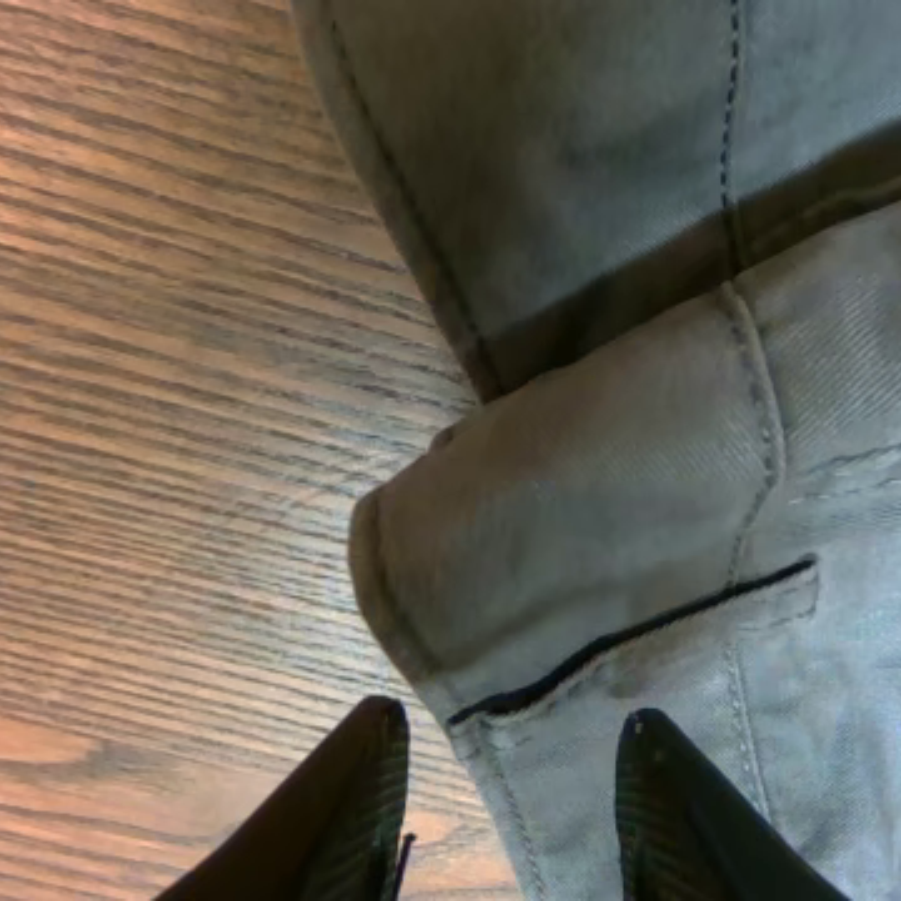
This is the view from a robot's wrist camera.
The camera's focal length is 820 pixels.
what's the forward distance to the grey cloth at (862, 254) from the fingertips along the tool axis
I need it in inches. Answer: 1.2 inches.
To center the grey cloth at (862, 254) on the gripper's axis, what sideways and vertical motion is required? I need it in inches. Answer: Right: 1.7 inches / up: 2.0 inches.
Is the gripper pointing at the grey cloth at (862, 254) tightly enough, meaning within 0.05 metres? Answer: No
